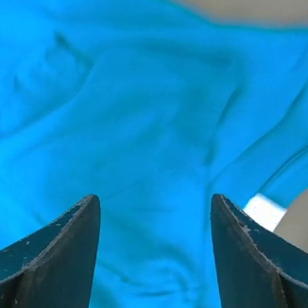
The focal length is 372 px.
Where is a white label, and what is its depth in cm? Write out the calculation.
Pixel: (266, 210)
Opposite edges: (248, 202), (280, 221)
Span in pixels = √((280 - 248)² + (221 - 202)²) = 37 px
Real span ≈ 2.7 cm
Depth = focal length × real span / span in pixels = 372 × 2.7 / 37 = 27.1 cm
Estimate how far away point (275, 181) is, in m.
0.261
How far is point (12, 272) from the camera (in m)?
0.074
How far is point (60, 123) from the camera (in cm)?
25.3
